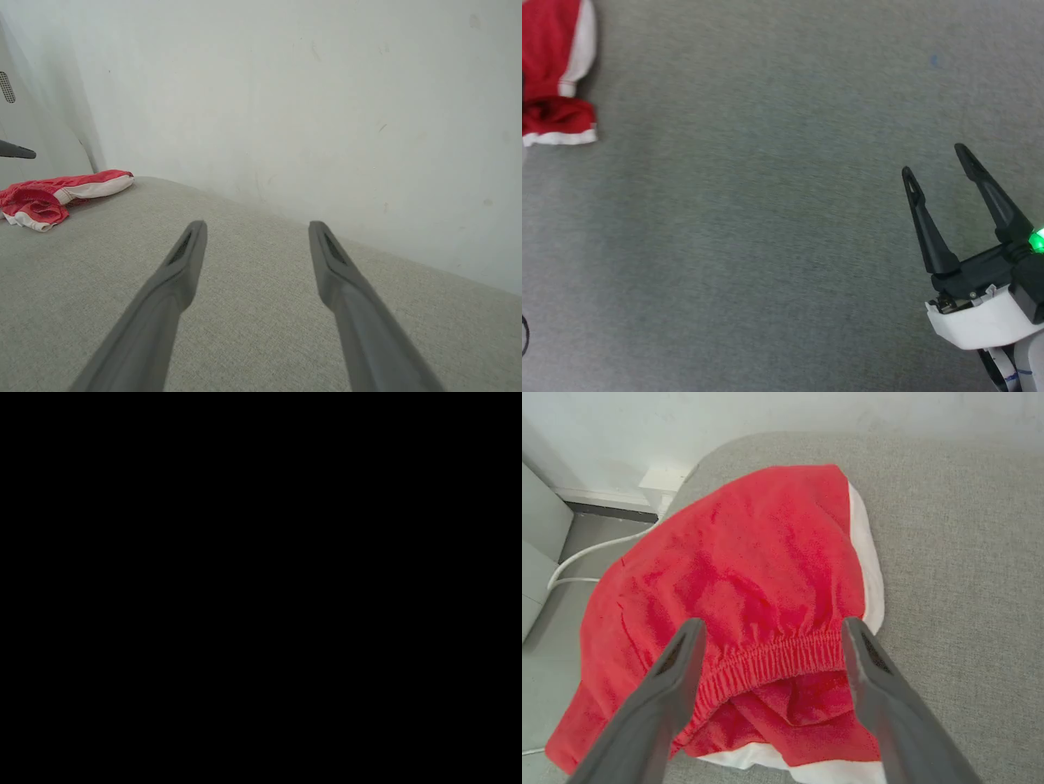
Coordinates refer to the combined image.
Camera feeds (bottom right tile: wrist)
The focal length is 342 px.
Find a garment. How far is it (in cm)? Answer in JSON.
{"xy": [733, 573], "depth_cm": 19.5}
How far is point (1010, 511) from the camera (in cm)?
23.9
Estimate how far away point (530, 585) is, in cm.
72.4
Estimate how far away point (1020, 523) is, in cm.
23.3
